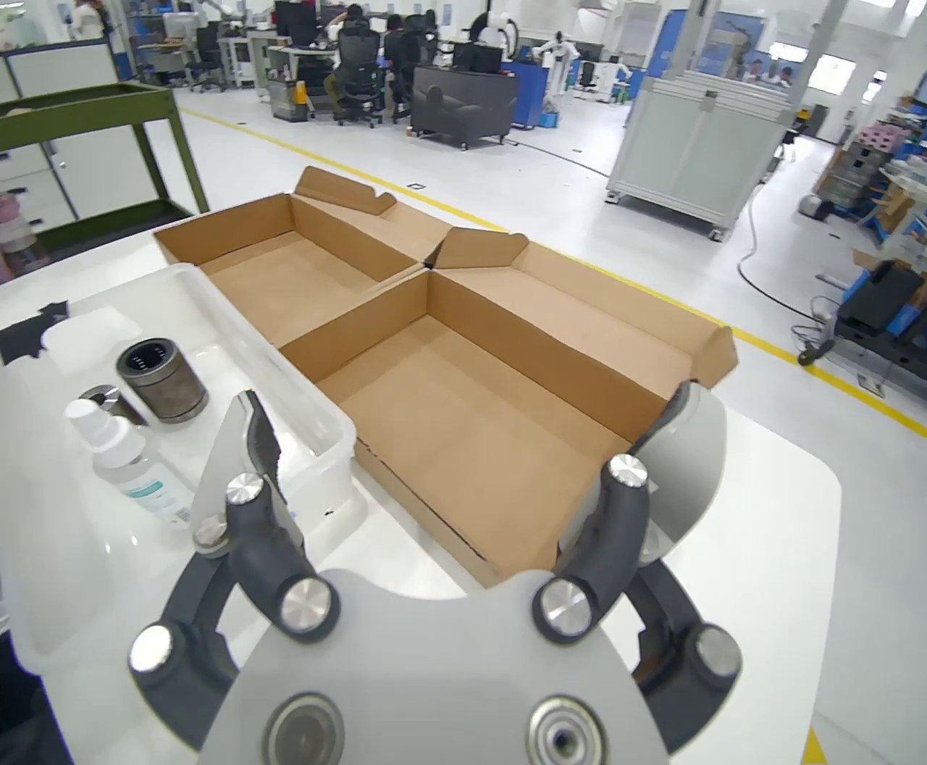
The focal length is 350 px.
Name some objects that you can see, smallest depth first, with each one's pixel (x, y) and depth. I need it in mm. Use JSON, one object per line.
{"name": "clear spray bottle", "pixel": [122, 457], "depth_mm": 207}
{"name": "metal cylindrical bearing", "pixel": [108, 398], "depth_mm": 295}
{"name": "metal cylindrical bearing", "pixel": [156, 369], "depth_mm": 296}
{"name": "open brown cardboard box", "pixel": [487, 390], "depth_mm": 395}
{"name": "open brown cardboard box", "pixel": [289, 264], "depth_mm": 541}
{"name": "white cabinet", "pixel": [101, 172], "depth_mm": 1474}
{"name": "computer monitor", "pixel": [474, 57], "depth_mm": 3278}
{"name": "black office chair", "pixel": [410, 49], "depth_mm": 3659}
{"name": "computer monitor", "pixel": [298, 22], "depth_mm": 3694}
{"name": "black office chair", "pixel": [358, 75], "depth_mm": 3764}
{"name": "black office chair", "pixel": [207, 72], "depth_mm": 4653}
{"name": "black office chair", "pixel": [584, 83], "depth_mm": 6299}

